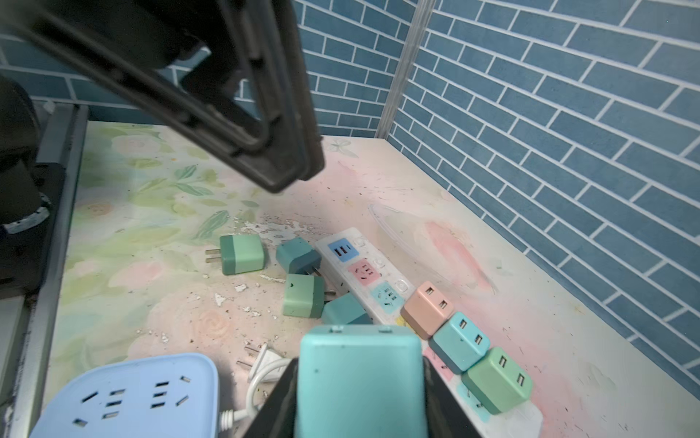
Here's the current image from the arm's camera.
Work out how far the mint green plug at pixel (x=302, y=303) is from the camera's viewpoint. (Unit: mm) The mint green plug at pixel (x=302, y=303) sits about 270 mm away.
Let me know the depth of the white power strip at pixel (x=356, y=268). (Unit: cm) Approximately 32.4 cm.
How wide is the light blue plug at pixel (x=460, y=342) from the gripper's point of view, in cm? Close to 4.9 cm.
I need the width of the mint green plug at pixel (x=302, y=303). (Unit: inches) About 1.7 in across.
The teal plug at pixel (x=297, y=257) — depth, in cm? I'd say 31.2 cm.
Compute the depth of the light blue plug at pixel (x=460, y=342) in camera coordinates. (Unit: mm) Around 241 mm.
